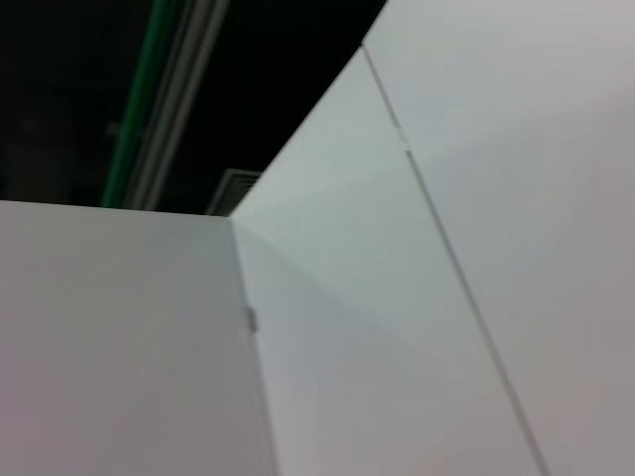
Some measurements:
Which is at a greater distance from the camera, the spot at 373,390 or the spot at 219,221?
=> Of the spot at 373,390 and the spot at 219,221, the camera is farther from the spot at 219,221.
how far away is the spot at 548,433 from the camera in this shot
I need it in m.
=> The spot at 548,433 appears at a camera distance of 0.511m.
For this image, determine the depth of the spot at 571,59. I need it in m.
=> From the look of it, the spot at 571,59 is 0.548m from the camera.
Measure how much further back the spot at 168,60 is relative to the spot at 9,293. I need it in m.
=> Seen from the camera, the spot at 168,60 lies further off than the spot at 9,293 by about 1.557m.
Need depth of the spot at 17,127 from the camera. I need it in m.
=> From the lens, the spot at 17,127 is about 2.753m away.
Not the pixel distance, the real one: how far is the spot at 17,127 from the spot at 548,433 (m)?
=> Measured in 3D, the distance from the spot at 17,127 to the spot at 548,433 is 2.825m.
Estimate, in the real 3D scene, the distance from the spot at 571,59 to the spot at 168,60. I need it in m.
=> The real-world distance between the spot at 571,59 and the spot at 168,60 is approximately 2.082m.
